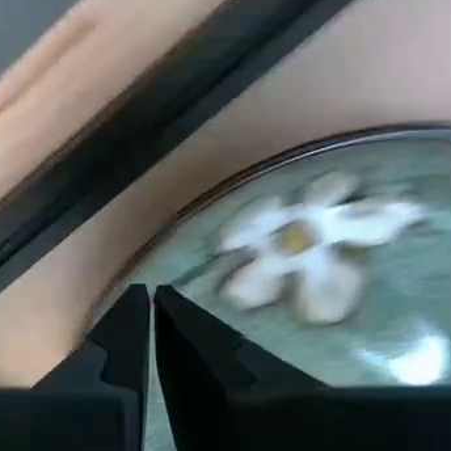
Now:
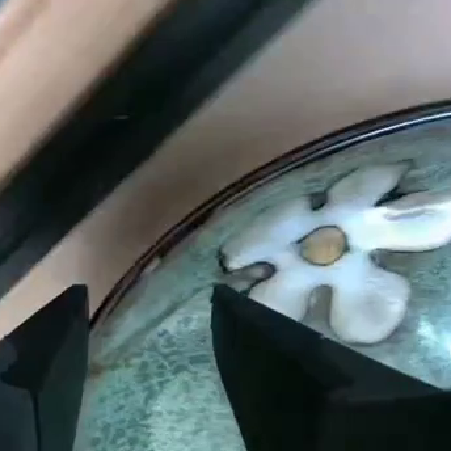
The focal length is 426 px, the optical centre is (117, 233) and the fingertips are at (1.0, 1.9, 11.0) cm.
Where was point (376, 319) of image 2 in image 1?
[336, 302]
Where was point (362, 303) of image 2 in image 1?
[324, 288]
